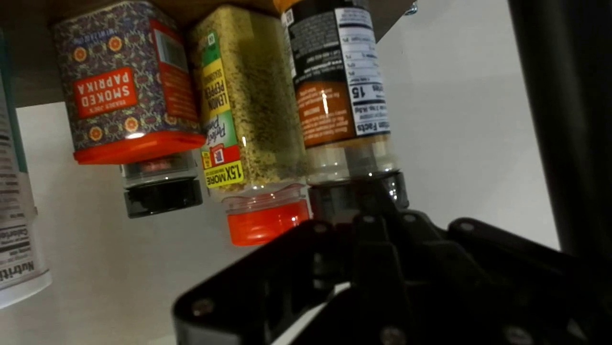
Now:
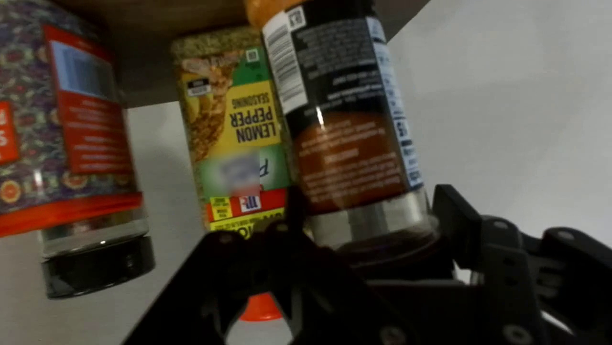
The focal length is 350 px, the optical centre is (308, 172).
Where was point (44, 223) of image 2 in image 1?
[150, 146]
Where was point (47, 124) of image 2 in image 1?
[154, 82]
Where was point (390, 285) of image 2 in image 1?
on the gripper
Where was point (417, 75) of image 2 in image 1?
[411, 65]
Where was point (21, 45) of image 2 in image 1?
[138, 31]
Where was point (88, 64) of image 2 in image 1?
[173, 46]
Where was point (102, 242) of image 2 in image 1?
[166, 178]
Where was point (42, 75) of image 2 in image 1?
[150, 51]
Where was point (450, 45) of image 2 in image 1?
[439, 39]
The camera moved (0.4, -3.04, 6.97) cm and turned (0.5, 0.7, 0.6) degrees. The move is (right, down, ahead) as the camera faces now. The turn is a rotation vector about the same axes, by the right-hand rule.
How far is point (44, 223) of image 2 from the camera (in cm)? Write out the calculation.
In image 1: (150, 146)
Lens distortion: small
With the camera's turn undone = (150, 146) rotated by (-0.5, -0.7, -0.6) degrees = (145, 151)
Parallax in x = 145 - 44 = 101 px
Pixels from centre = 145 - 308 = -163 px
Depth = (focal length × move right - pixels from centre × move ahead) / parallax = (350 × 0.4 - (-163) × 6.97) / 101 = (140 - (-1136.11)) / 101 = 1276.11 / 101 = 12.6 cm
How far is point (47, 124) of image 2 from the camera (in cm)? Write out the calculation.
In image 1: (154, 82)
Lens distortion: small
With the camera's turn undone = (154, 82) rotated by (-0.5, -0.7, -0.6) degrees = (148, 86)
Parallax in x = 148 - 47 = 101 px
Pixels from centre = 148 - 308 = -160 px
Depth = (focal length × move right - pixels from centre × move ahead) / parallax = (350 × 0.4 - (-160) × 6.97) / 101 = (140 - (-1115.2)) / 101 = 1255.2 / 101 = 12.4 cm
